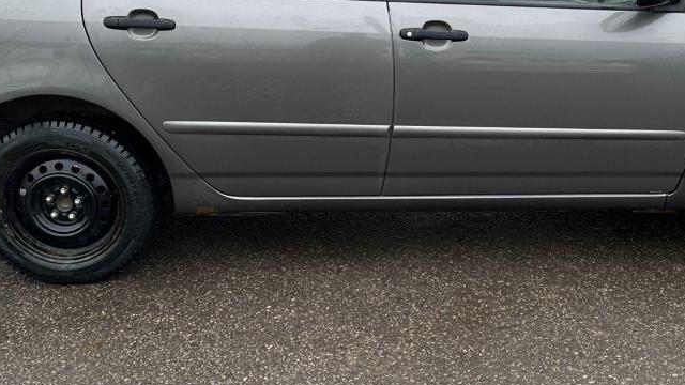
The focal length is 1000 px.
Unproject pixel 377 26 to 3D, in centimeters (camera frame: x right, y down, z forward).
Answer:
(13, -60, 358)

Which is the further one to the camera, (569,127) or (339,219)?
(339,219)

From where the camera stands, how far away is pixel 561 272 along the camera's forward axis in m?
3.96

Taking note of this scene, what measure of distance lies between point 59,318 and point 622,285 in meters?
2.11

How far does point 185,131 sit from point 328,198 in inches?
23.5

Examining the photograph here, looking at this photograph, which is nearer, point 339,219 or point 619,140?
point 619,140

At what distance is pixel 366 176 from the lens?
380cm

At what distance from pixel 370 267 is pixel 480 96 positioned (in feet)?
2.86

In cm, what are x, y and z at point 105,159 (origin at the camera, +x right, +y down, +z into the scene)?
(-87, -12, 376)

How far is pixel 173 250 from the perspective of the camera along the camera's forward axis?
427 cm

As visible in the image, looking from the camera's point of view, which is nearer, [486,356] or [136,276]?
[486,356]

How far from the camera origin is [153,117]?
145 inches

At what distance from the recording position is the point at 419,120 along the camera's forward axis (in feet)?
12.0

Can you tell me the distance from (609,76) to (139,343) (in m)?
1.93

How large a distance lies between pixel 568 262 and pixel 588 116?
686mm

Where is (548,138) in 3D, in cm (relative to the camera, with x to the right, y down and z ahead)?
(77, -20, 370)

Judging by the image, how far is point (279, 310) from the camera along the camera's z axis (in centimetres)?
371

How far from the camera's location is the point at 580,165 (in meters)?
3.77

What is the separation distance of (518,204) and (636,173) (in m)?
0.47

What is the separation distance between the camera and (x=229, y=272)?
404 cm

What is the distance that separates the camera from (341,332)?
3.55 metres
